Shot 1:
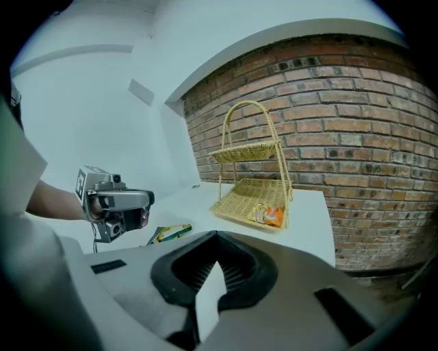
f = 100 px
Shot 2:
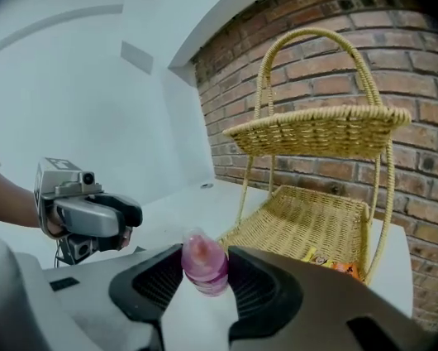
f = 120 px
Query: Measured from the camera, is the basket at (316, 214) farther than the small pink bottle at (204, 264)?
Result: yes
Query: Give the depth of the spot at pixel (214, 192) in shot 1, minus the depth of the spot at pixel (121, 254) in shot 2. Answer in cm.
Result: 33.6
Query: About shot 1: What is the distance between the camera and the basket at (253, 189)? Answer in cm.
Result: 44.2
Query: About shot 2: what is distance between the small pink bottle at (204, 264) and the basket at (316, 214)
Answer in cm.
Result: 28.9
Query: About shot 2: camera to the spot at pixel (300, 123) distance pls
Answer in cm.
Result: 7.9
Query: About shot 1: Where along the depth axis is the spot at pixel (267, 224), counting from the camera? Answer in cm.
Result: 21.3
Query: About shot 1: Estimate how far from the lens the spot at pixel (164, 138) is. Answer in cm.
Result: 65.6
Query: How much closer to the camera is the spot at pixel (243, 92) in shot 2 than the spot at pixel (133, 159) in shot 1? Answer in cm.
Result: 7.4
